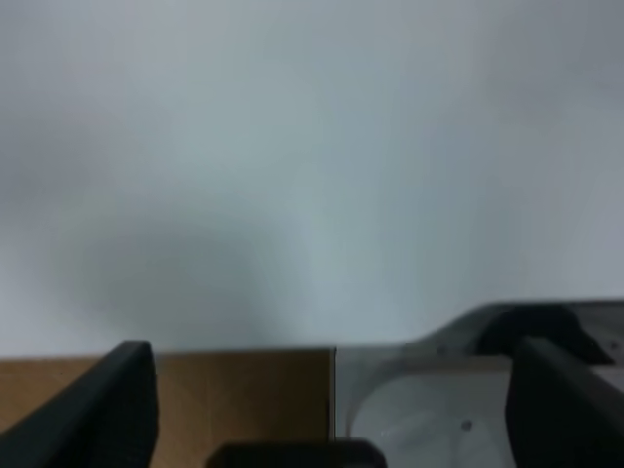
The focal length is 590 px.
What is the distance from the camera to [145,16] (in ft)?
1.023

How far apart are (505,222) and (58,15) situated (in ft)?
0.875

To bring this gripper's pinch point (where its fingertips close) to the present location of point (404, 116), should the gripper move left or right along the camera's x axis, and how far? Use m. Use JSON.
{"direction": "right", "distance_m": 0.044}

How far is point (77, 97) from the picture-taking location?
0.321 metres

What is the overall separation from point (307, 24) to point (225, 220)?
0.379ft

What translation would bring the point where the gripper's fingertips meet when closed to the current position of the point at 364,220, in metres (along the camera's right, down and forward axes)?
(0.023, -0.040, 0.215)

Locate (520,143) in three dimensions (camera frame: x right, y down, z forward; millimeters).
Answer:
(113, -52, 330)

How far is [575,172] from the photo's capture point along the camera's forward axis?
0.336 m

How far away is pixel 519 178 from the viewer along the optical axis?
335mm

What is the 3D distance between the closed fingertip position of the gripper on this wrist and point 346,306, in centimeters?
22.9

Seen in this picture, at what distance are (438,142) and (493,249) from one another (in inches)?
2.77

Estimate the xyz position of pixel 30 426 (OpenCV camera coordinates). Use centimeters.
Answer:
(-4.2, 2.8, 8.8)

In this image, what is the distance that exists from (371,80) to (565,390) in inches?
9.78

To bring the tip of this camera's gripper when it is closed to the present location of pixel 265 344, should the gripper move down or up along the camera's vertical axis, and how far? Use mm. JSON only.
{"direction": "down", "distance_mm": 35}

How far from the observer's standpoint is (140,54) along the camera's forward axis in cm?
31.6

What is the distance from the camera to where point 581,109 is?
1.072 feet

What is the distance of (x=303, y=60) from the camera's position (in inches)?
12.53

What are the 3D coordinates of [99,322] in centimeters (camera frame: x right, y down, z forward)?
(-12.8, 5.0, 35.0)

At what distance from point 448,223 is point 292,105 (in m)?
0.111

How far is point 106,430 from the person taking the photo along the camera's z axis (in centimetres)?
9.8

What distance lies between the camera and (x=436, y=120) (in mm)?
327

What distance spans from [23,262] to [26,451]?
11.44 inches
